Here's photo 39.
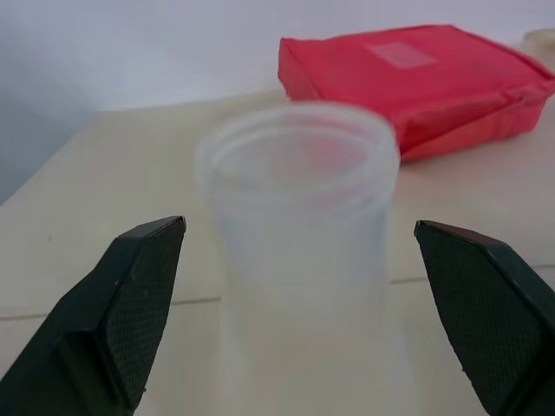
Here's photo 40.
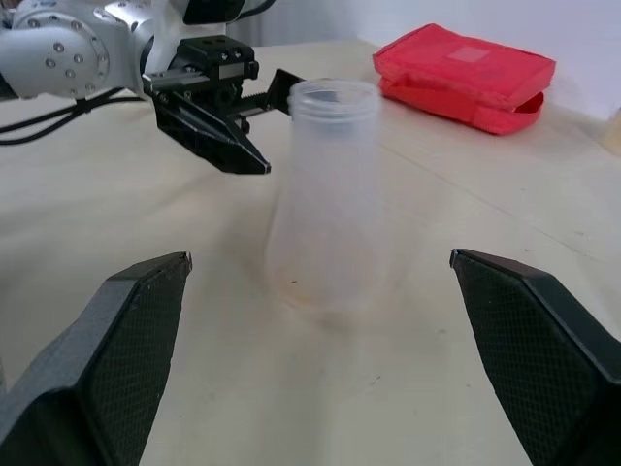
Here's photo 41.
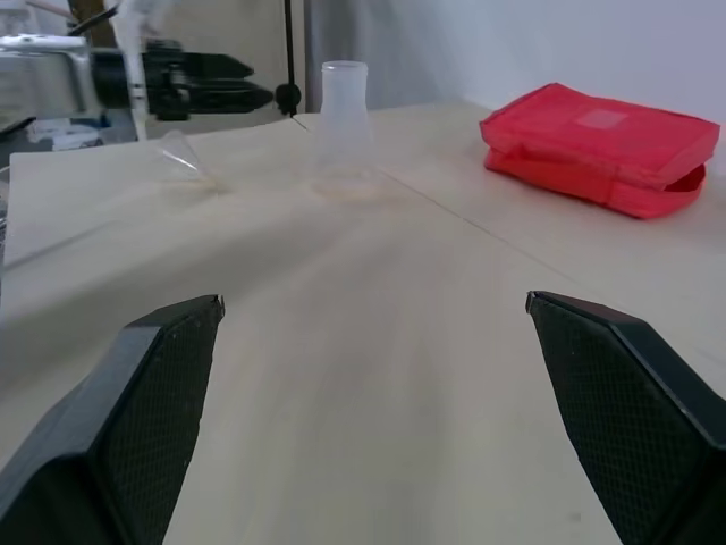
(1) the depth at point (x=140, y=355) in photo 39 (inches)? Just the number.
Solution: 2.7
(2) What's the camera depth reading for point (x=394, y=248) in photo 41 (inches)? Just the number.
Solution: 16.4
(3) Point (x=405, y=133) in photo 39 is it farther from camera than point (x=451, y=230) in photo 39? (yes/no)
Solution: yes
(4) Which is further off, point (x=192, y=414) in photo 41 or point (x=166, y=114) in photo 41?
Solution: point (x=166, y=114) in photo 41
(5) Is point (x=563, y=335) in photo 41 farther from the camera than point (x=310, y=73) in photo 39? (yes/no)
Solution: no
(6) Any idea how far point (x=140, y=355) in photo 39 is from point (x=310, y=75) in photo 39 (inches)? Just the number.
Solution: 14.0
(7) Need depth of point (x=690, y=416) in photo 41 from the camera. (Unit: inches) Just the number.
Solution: 2.3
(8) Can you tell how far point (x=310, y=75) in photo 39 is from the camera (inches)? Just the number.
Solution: 14.6
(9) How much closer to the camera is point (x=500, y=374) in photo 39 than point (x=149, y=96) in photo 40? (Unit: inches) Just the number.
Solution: 6.3
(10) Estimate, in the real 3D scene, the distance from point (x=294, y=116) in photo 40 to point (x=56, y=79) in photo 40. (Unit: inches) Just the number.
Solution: 6.7
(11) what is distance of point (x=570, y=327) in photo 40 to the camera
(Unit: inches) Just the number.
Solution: 2.4
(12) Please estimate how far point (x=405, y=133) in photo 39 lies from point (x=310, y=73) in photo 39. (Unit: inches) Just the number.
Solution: 5.2
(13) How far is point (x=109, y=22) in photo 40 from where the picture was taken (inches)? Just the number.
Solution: 10.0
